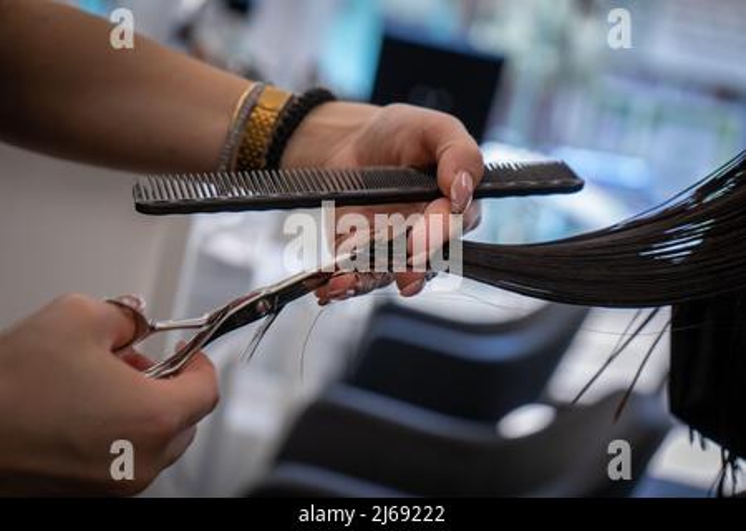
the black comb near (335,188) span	167 mm
